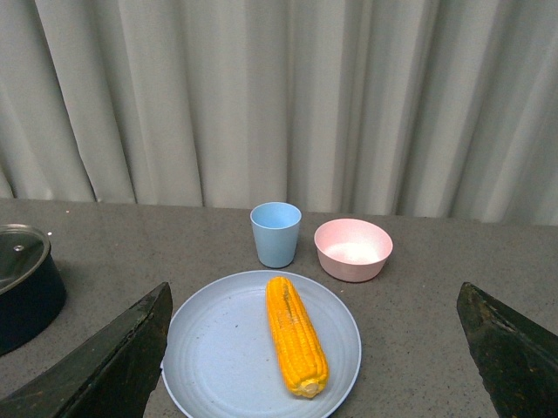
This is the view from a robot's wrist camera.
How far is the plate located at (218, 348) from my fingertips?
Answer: 354 mm.
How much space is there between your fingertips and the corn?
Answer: 294 mm.
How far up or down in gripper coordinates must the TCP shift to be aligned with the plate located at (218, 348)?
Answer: 279 mm down.
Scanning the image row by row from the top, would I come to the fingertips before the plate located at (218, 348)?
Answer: Yes.
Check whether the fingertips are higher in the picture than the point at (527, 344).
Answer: Yes.
